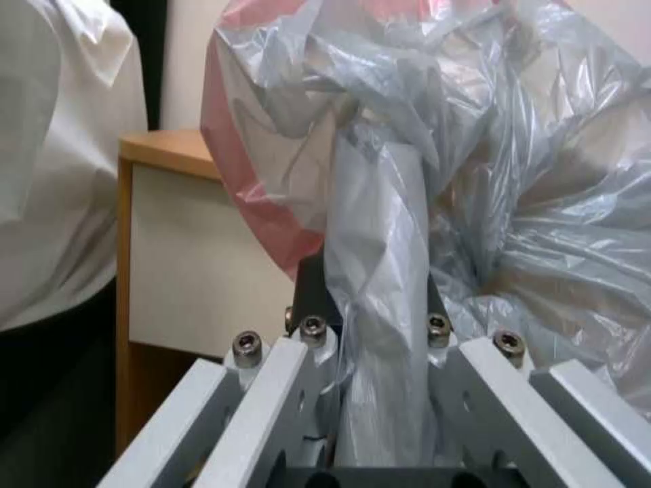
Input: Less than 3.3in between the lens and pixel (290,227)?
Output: No
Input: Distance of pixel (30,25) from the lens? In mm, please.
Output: Around 158mm
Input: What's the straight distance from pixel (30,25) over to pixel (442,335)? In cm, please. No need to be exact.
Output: Around 21cm
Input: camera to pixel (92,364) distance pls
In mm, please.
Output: Around 429mm
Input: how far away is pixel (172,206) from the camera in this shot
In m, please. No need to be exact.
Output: Around 0.32m
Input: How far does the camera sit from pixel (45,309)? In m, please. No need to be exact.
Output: Around 0.32m
